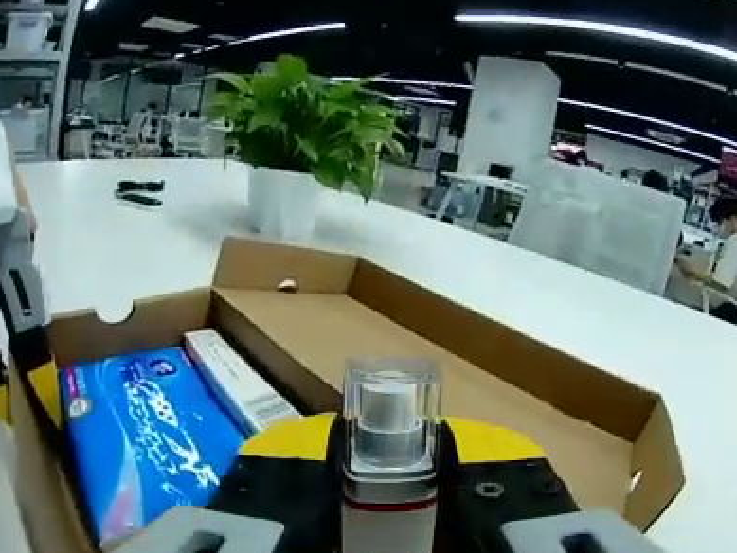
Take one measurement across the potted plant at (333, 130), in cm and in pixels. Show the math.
Physical span ~ 28.2 cm
Edges: (244, 162), (391, 110)
Span in the image = sqrt((391 - 244)**2 + (162 - 110)**2) = 156 px
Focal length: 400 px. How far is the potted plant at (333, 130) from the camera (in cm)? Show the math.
Distance = focal length * physical span / span in the image = 400 * 28.2 / 156 = 72.3 cm
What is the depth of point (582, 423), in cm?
23.5
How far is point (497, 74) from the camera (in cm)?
459.5
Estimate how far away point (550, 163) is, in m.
1.03
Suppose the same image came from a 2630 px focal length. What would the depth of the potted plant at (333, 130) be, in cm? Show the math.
Distance = focal length * physical span / span in the image = 2630 * 28.2 / 156 = 475.4 cm
